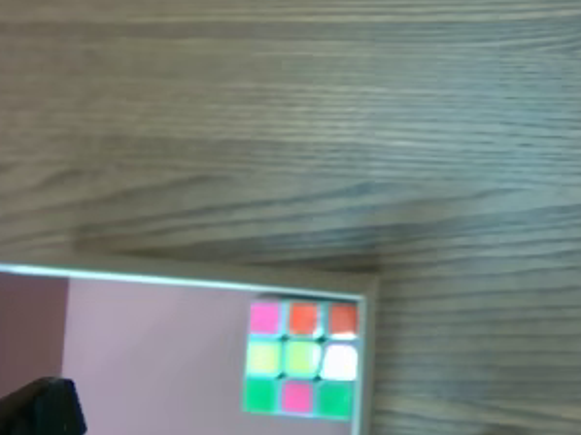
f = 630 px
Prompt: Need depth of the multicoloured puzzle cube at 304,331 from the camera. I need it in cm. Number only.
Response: 30.5

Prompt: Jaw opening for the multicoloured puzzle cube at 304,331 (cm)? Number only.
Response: 5.4

